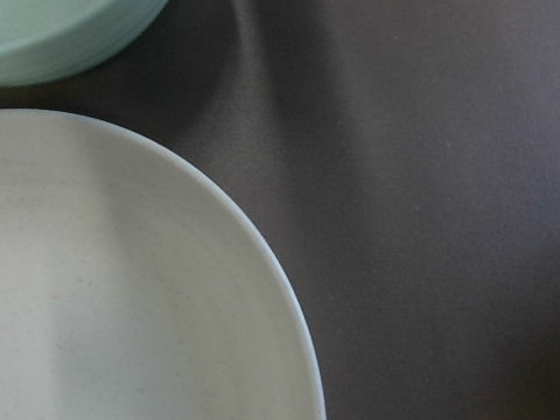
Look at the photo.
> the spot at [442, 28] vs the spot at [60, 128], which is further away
the spot at [442, 28]
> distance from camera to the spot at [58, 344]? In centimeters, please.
~18.2 cm
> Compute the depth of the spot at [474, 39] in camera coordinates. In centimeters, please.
~20.1 cm
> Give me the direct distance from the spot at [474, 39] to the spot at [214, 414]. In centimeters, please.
~16.1 cm
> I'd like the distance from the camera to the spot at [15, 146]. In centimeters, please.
~18.0 cm
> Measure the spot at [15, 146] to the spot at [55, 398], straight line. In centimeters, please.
~8.7 cm
